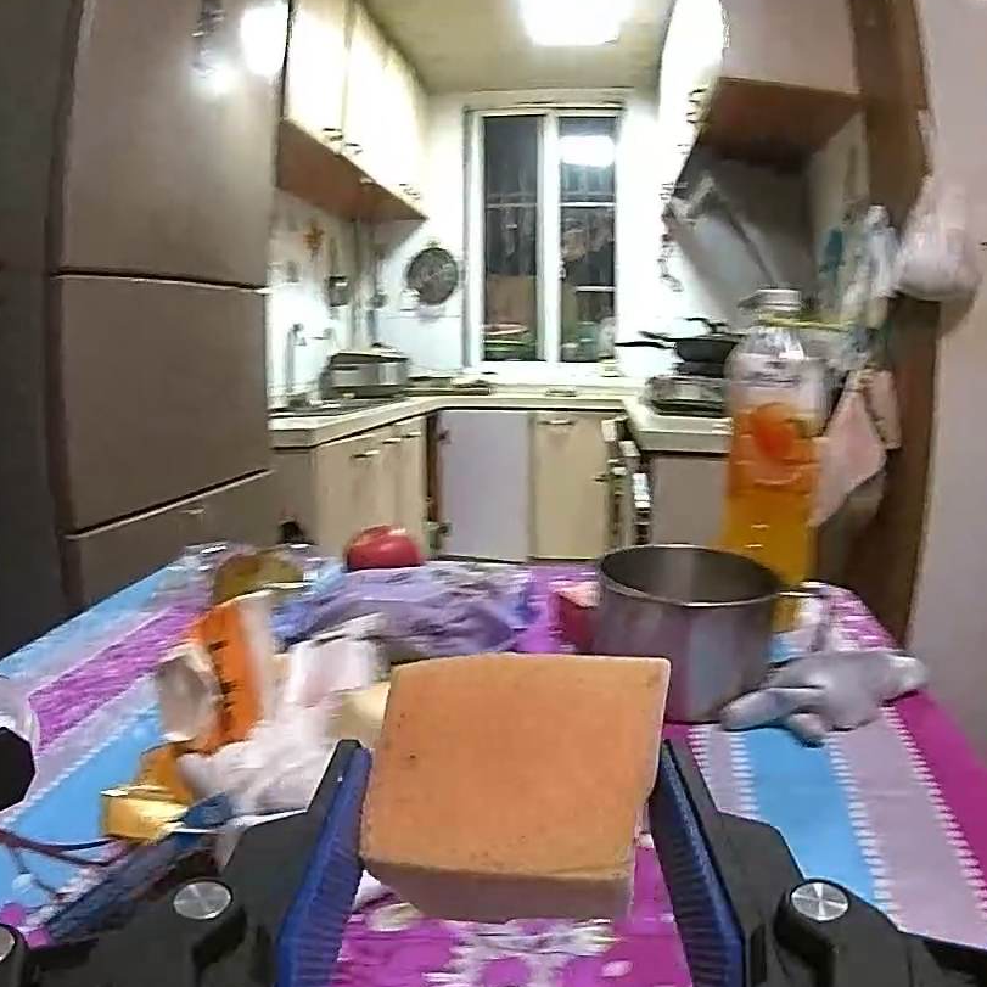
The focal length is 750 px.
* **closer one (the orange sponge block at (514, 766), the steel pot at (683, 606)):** The orange sponge block.
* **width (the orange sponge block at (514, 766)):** 1.6 inches.
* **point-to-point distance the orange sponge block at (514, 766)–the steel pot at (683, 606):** 14.8 inches.
